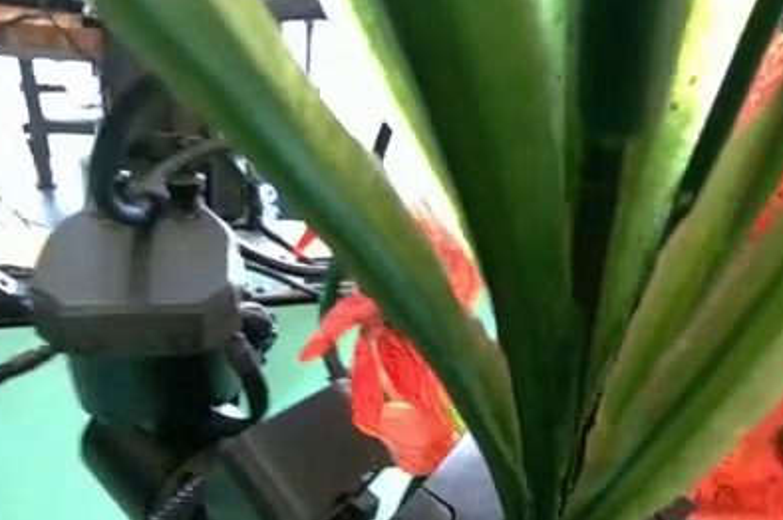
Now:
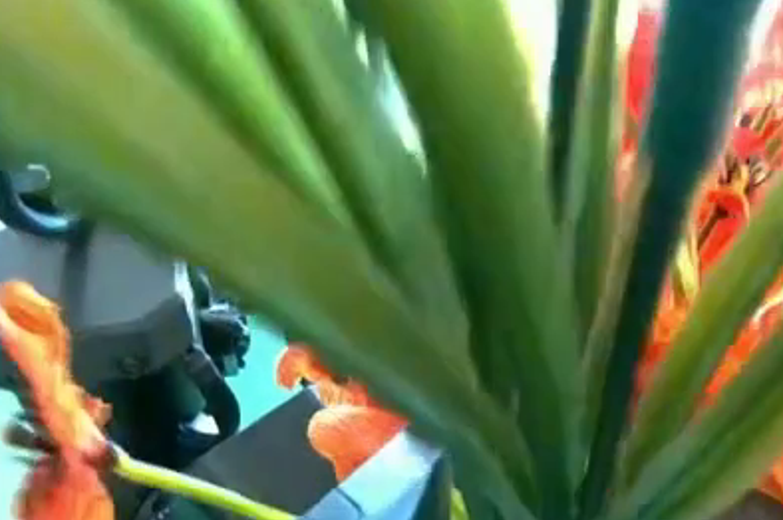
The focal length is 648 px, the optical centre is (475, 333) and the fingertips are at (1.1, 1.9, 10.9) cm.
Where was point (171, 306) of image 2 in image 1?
[225, 294]
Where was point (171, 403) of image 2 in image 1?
[208, 386]
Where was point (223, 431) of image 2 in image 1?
[254, 417]
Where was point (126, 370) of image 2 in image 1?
[178, 348]
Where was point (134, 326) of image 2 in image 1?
[191, 308]
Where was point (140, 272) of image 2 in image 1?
[198, 261]
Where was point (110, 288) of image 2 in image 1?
[172, 273]
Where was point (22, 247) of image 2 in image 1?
[97, 228]
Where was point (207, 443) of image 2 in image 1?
[234, 427]
